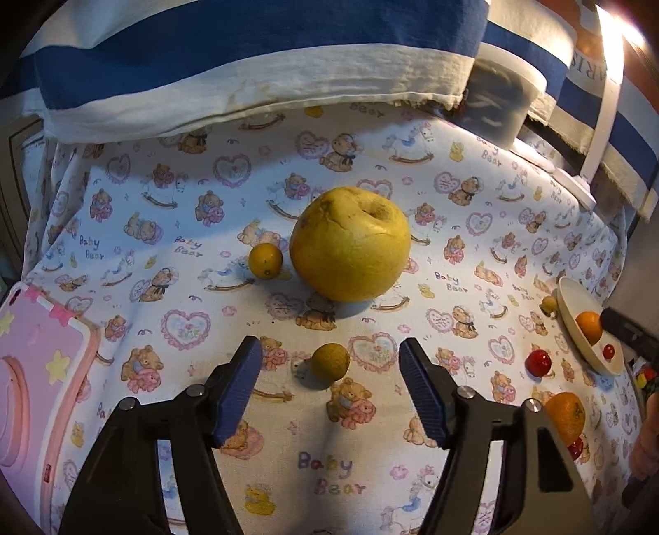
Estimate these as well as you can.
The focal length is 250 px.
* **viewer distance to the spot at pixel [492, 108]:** 17.4 centimeters.
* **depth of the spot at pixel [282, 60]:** 11.3 centimeters.
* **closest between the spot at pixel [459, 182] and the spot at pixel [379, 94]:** The spot at pixel [379, 94].
